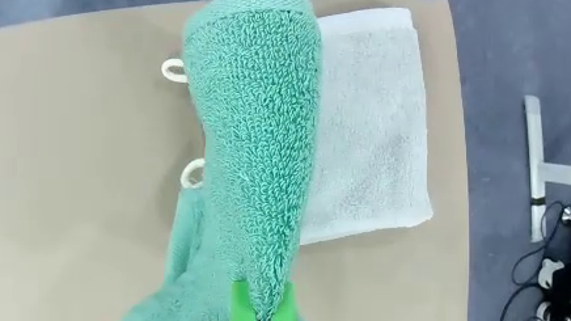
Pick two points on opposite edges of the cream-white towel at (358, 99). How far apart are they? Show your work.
True size ≈ 18.7 cm
Opposite edges: (354, 12), (366, 231)
Size in pixels = sqrt((366 - 354)^2 + (231 - 12)^2) = 219 px
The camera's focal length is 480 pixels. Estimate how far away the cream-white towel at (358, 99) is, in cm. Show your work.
Depth = focal length * true size / size in pixels = 480 * 18.7 / 219 = 41.0 cm
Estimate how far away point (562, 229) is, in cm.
147.0
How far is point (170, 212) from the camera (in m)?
0.389
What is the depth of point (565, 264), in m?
1.413
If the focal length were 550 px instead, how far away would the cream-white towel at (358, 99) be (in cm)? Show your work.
Depth = focal length * true size / size in pixels = 550 * 18.7 / 219 = 47.0 cm
